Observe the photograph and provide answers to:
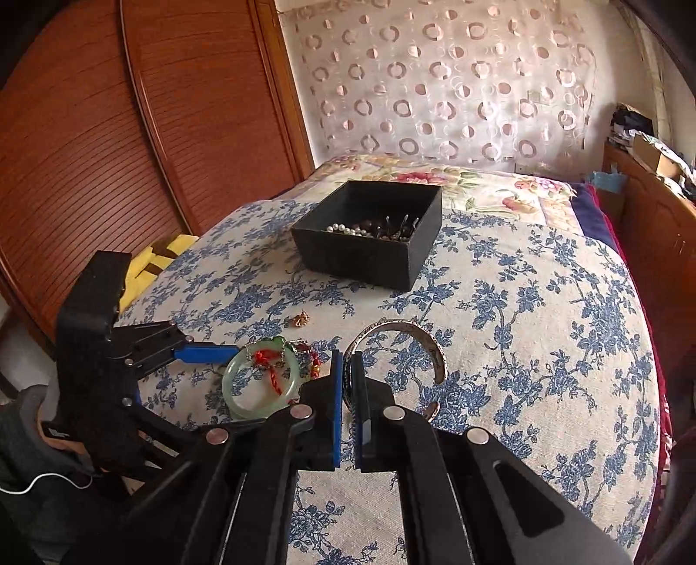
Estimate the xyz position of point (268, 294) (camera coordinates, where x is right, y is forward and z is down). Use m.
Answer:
(-0.086, 0.287, 0.001)

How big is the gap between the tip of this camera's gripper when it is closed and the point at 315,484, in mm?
91

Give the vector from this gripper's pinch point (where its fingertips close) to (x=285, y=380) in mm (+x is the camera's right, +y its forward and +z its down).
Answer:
(-51, 75, 34)

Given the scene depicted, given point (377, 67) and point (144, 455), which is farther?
point (377, 67)

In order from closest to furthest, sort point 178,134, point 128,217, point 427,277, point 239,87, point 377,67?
point 427,277 → point 128,217 → point 178,134 → point 239,87 → point 377,67

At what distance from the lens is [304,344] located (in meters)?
0.224

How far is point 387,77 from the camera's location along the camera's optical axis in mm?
1496

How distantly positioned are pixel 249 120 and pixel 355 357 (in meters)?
1.283

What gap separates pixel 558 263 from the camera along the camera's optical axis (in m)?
0.231

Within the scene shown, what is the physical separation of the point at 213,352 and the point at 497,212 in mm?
989

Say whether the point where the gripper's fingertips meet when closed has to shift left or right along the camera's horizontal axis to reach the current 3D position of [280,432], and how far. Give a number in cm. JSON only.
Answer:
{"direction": "left", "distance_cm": 2.0}

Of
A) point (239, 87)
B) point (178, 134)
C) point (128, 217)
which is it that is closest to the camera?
point (128, 217)

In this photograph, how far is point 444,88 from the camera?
4.562ft

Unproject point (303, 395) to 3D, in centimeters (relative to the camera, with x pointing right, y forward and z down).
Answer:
(-1.5, 9.1, 3.7)

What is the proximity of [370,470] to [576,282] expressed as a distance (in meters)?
0.282

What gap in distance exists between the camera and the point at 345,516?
12.2cm

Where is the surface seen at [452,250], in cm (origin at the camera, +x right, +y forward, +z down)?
(11.7, 28.0, -4.8)

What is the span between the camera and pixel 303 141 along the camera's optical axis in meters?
2.089

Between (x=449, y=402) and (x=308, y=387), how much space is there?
0.382ft

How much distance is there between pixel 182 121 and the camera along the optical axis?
706 mm

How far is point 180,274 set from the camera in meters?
0.371

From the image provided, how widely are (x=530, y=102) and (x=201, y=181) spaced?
6.721 ft

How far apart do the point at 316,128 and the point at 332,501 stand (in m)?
2.495

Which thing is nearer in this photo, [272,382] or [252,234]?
[272,382]

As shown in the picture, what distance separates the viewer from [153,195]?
728 mm

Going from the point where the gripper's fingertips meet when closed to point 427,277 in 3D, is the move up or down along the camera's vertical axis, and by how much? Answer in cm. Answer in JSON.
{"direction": "up", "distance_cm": 5.2}

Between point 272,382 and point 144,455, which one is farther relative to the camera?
point 272,382
